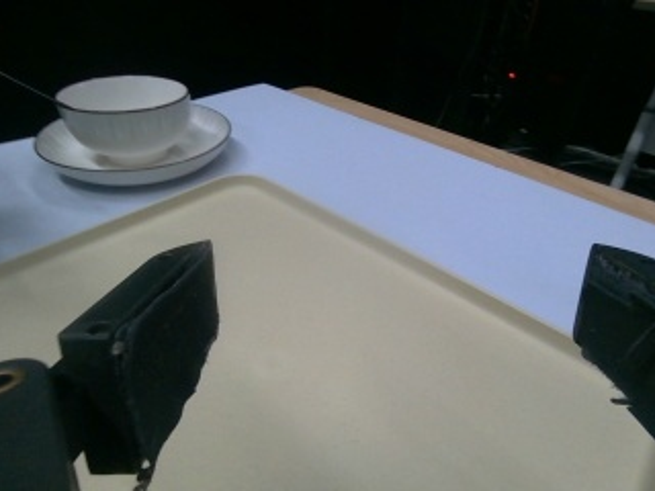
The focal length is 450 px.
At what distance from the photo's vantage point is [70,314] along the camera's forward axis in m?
0.28

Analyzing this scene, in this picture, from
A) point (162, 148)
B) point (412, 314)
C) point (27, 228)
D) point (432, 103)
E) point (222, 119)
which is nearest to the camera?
point (412, 314)

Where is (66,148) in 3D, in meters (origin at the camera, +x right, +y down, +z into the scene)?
(-0.250, -0.093, 0.438)

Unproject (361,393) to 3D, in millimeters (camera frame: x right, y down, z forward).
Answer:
(19, 81, 242)

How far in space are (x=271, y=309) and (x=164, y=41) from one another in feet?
2.48

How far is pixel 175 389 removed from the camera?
80mm

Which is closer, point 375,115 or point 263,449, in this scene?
point 263,449

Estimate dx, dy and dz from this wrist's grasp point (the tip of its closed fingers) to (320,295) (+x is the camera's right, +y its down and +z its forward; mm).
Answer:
(-19, 28, 193)

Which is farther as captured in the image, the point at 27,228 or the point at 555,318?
the point at 27,228

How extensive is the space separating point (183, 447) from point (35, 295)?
0.16 metres

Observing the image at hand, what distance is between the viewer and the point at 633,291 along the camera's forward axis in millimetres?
69

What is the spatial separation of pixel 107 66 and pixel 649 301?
35.67 inches

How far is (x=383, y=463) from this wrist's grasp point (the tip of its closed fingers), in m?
0.14

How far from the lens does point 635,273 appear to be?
2.77 inches

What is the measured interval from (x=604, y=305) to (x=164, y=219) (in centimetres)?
35.3

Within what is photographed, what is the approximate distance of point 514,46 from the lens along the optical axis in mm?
1813

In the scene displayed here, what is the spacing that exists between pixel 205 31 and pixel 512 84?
4.807 ft

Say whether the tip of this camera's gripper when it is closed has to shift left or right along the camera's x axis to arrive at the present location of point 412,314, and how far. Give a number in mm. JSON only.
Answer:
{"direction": "right", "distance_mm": 41}

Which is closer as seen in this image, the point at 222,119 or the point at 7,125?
the point at 222,119

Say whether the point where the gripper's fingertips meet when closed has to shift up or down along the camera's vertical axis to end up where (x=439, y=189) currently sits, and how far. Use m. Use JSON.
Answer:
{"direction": "up", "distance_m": 0.062}

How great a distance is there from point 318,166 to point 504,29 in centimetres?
166.8

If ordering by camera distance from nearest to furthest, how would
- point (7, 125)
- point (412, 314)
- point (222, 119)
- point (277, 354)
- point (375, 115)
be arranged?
1. point (277, 354)
2. point (412, 314)
3. point (222, 119)
4. point (375, 115)
5. point (7, 125)

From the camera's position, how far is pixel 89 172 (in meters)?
0.40

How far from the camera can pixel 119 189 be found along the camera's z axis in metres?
0.41

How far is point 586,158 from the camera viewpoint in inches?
69.50

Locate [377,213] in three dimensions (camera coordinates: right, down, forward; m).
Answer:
(0.045, -0.028, 0.394)

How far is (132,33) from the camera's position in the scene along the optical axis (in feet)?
2.63
